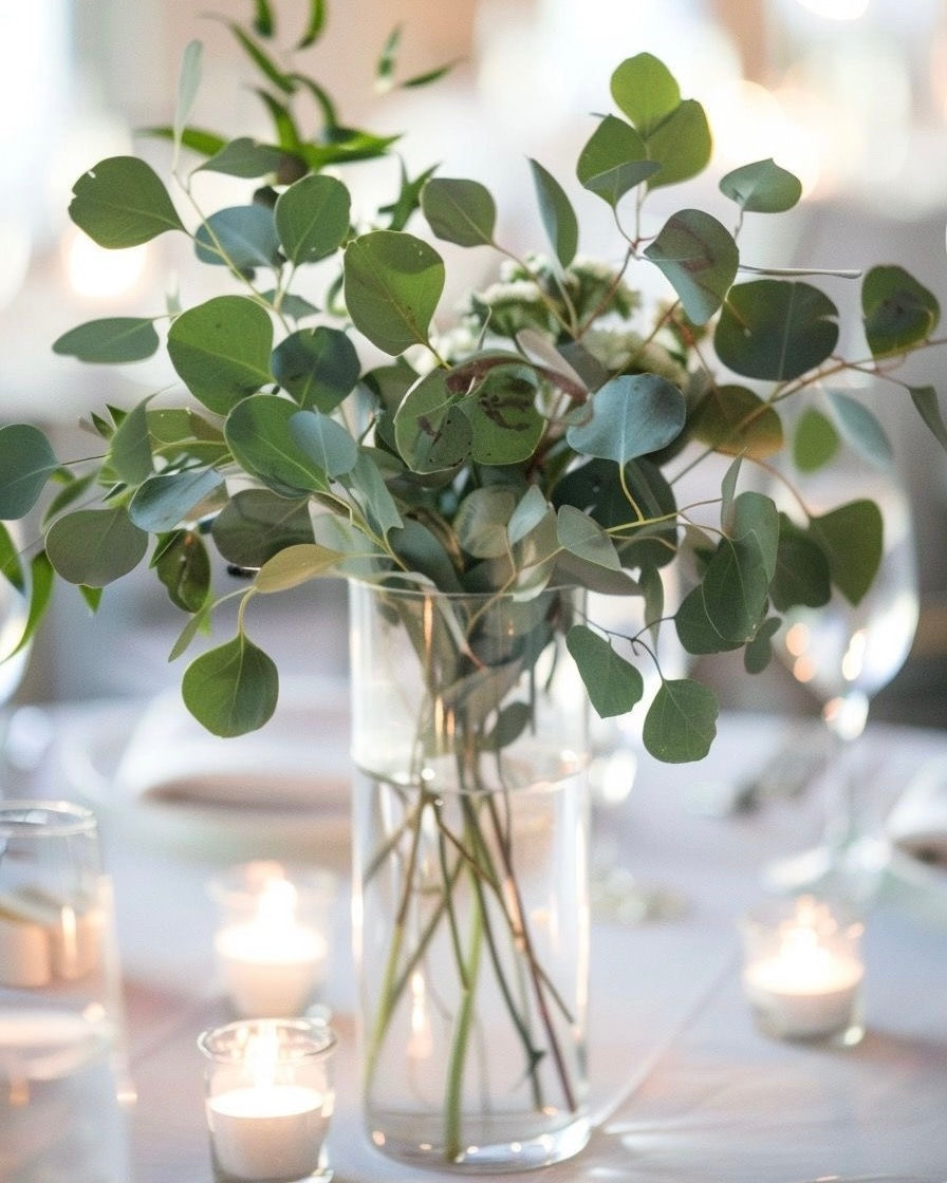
What's the range from the camera to the wine glass located at (x=850, y=671)?
=> 1.26m
What's the range from the camera to the glass votive holder located at (x=804, y=970)?
=> 1.09m
What's the range from the camera to the white plate located at (x=222, y=776)?
=> 1.28m
